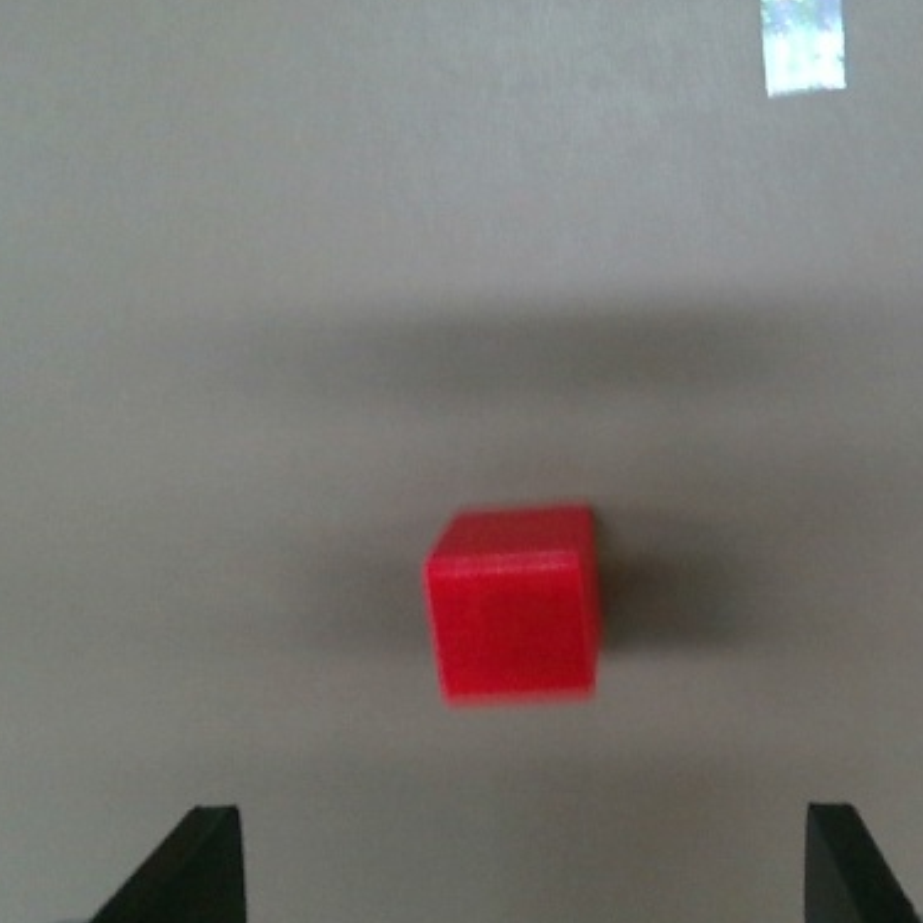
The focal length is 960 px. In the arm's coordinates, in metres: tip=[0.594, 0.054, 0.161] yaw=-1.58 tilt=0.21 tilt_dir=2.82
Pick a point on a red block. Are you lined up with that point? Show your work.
Red block: pixel (510, 572)
Where the gripper would land: (579, 549)
Gap right in the picture ≈ -0.020 m
Gap up in the picture ≈ -0.004 m
Picture right, in the arm's axes = (cos(yaw), sin(yaw)) = (cos(-1.58), sin(-1.58)) = (-0.009, -1.000)
Picture up, in the arm's axes = (-sin(yaw), cos(yaw)) = (1.000, -0.009)
Move = gap right × picture right + gap up × picture up = -0.020 × (-0.009, -1.000) + (-0.004) × (1.000, -0.009) = (-0.004, 0.020) m
Target = tip + move = (0.594, 0.054) + (-0.004, 0.020) = (0.590, 0.074) m
Length of the move = √((-0.004)² + 0.020²) = 0.02040 m
Lined up (within 0.02 m)? 0.02040 ≥ 0.02, so no
